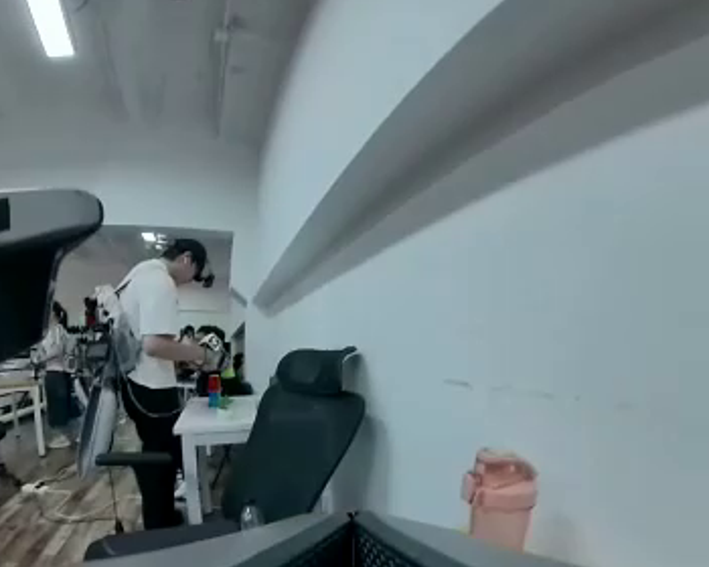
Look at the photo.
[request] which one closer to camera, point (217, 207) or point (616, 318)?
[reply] Point (616, 318).
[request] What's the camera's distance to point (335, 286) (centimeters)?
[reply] Roughly 117.7 cm.
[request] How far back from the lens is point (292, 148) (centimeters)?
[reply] Roughly 139.3 cm.
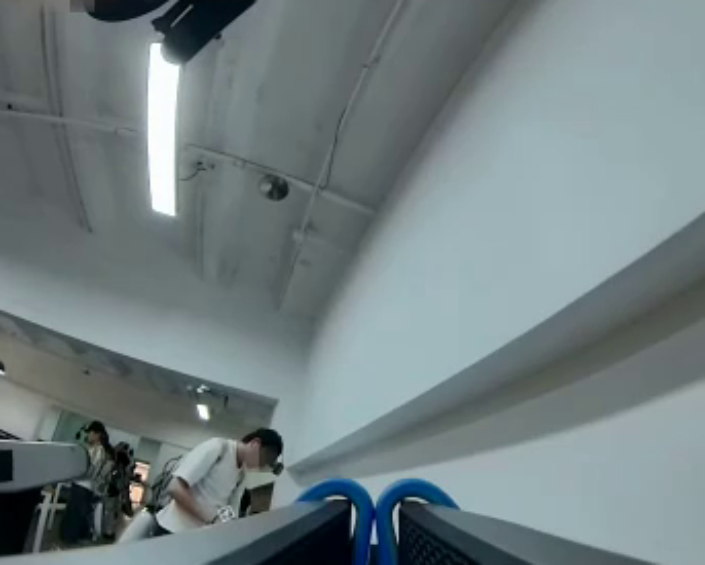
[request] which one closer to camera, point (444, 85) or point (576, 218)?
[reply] Point (576, 218).
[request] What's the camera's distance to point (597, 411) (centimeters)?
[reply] Roughly 43.8 cm.
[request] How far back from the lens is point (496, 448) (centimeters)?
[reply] Roughly 63.0 cm.
